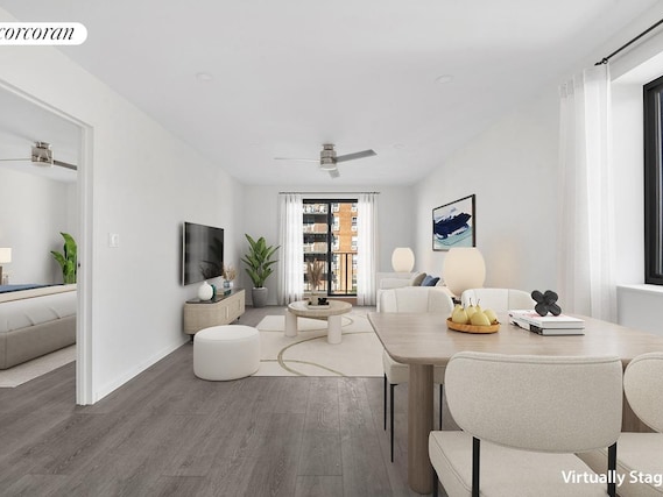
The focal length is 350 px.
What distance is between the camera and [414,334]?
161 centimetres

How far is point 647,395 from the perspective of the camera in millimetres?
894

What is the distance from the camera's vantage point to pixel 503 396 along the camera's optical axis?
0.90 m

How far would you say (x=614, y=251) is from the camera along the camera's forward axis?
88.1 inches

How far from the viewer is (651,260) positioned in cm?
222

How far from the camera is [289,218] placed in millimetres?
7161

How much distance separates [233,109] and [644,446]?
11.5 ft

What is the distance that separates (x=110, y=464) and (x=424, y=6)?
9.85 ft

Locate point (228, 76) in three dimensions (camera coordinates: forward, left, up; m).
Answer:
(2.66, 0.78, 1.31)

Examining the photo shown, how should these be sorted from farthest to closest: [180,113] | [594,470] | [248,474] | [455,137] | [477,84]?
[455,137] > [180,113] > [477,84] > [248,474] > [594,470]

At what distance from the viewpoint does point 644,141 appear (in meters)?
2.25

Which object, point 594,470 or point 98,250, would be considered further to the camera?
point 98,250

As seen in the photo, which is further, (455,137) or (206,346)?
(455,137)

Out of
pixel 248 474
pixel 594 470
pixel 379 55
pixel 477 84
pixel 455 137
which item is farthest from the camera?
pixel 455 137

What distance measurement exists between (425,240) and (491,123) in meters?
2.83

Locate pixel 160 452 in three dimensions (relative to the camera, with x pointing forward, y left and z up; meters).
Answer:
(1.98, 0.97, -1.16)

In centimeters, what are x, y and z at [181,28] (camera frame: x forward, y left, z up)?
(208, 90, 131)

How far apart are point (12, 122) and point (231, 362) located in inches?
137

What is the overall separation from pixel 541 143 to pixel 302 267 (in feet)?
16.6

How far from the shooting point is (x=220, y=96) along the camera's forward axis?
300cm

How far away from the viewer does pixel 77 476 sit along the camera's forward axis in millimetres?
1775

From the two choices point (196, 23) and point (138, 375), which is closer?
point (196, 23)

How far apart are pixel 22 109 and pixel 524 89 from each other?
4.59 meters
